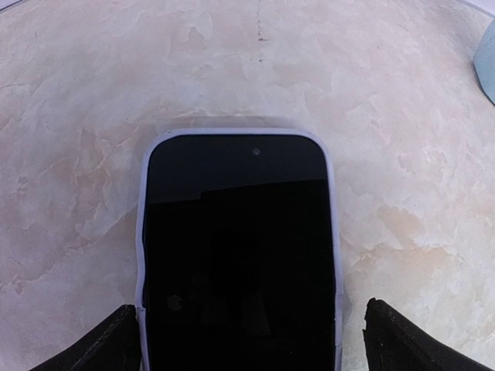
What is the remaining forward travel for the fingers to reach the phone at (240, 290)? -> 0.005 meters
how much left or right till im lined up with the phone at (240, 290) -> left by 0.004 meters
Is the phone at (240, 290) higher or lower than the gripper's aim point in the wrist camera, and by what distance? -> up by 0.012 meters
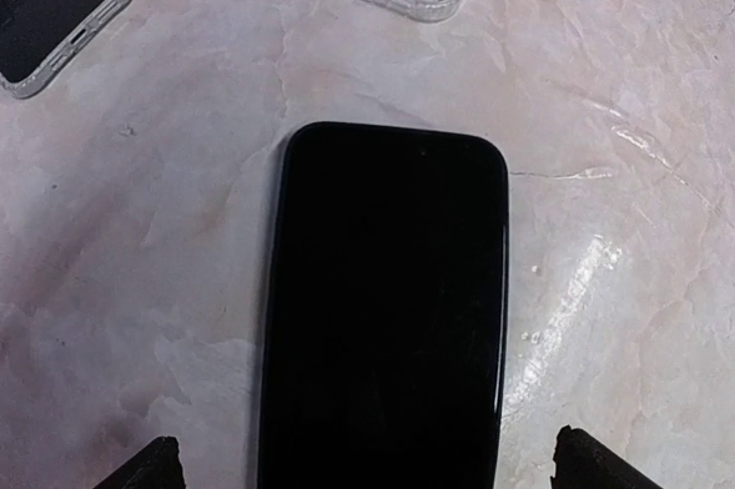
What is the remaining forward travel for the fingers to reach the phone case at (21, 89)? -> 0.088 meters
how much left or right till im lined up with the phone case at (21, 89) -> left by 0.141 meters
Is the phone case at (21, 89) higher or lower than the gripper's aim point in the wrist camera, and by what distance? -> up by 0.085 meters
